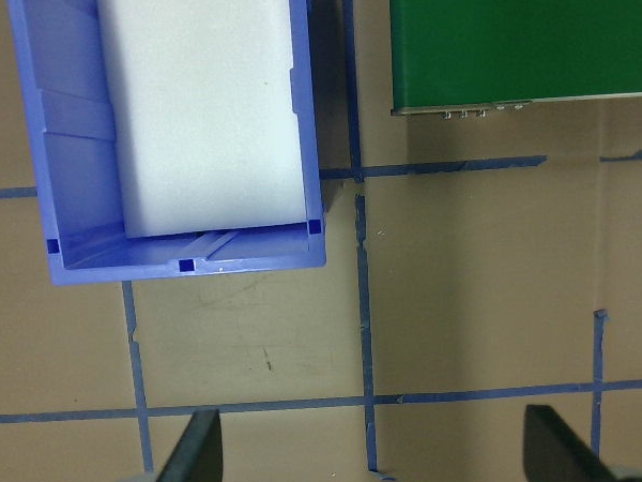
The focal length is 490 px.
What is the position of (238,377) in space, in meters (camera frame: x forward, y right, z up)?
(0.522, -0.087, -0.143)

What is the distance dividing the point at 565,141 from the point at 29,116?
45.5 centimetres

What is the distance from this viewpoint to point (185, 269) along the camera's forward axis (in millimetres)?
357

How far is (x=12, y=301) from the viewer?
0.517m

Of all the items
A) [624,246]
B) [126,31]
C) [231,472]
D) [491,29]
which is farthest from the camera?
[231,472]

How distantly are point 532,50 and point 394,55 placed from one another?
0.110m

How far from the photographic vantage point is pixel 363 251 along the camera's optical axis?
0.495 meters

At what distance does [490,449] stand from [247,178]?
381 mm

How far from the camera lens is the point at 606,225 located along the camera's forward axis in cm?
48.3

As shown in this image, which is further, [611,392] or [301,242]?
[611,392]

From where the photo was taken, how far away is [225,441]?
21.05 inches

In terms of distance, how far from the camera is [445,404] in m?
0.519

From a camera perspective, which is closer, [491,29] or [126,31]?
[491,29]

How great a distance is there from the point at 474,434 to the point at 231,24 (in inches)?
18.53

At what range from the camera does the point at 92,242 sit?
40.4 cm

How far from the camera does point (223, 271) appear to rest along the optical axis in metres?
0.355

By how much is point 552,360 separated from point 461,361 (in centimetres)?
9.4

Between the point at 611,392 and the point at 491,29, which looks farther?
the point at 611,392

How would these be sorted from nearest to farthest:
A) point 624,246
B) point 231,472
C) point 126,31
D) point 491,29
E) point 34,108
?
point 34,108 < point 491,29 < point 126,31 < point 624,246 < point 231,472

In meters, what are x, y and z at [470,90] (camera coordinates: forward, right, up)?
(0.399, 0.121, 0.122)

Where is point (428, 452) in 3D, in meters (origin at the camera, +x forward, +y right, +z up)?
(0.528, 0.115, -0.227)

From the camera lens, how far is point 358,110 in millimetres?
473

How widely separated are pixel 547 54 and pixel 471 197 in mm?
144
